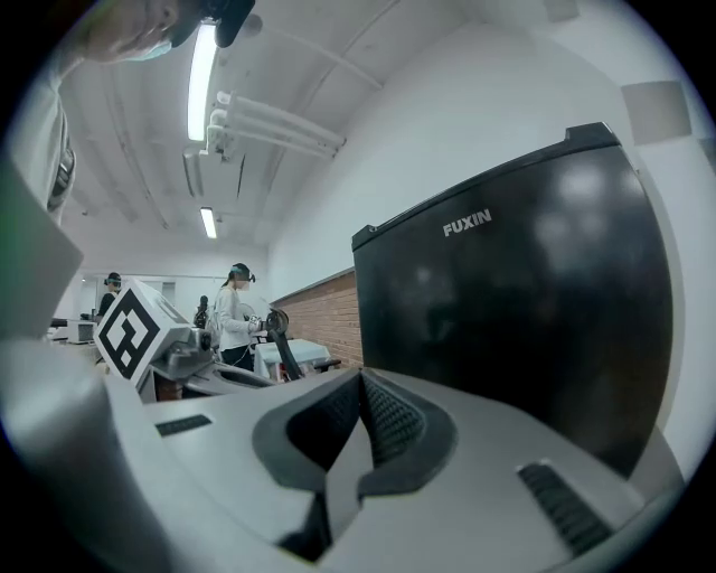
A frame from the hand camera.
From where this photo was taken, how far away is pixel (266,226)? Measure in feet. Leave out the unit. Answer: 12
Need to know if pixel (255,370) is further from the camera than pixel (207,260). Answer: No
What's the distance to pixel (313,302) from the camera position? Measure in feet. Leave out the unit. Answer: 7
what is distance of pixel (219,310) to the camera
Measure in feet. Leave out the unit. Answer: 4
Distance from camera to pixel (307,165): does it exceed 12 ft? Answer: No
